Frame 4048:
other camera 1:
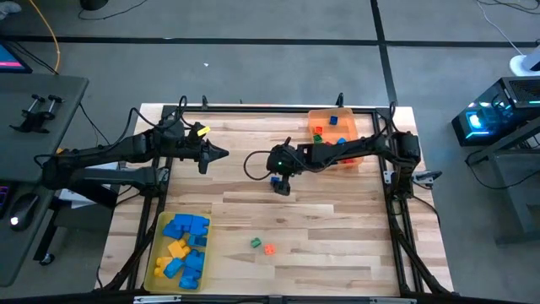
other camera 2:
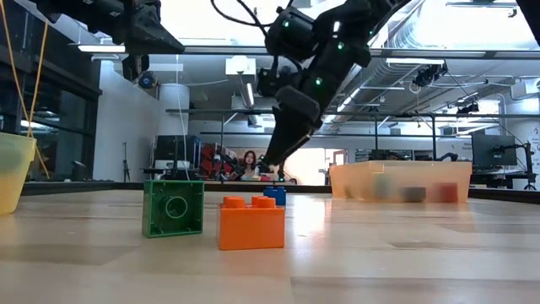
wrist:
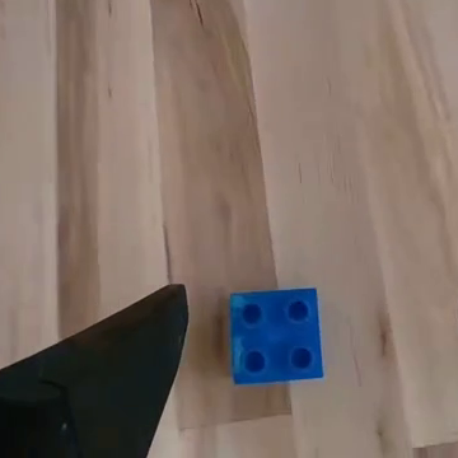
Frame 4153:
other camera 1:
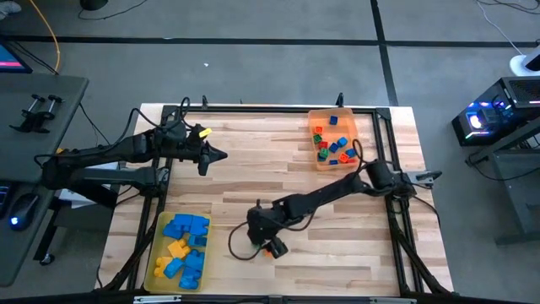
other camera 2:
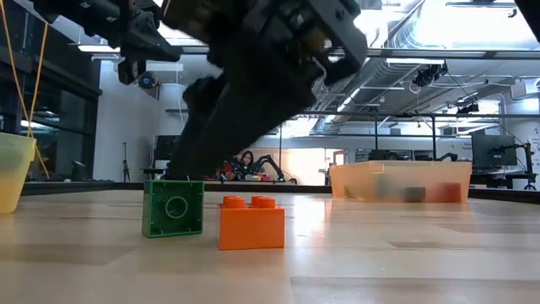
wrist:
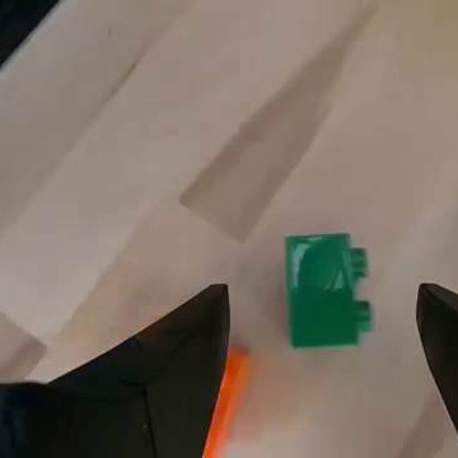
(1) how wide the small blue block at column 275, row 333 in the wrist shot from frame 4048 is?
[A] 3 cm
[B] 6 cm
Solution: [A] 3 cm
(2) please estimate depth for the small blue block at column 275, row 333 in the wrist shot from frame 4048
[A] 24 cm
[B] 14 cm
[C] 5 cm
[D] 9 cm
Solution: [B] 14 cm
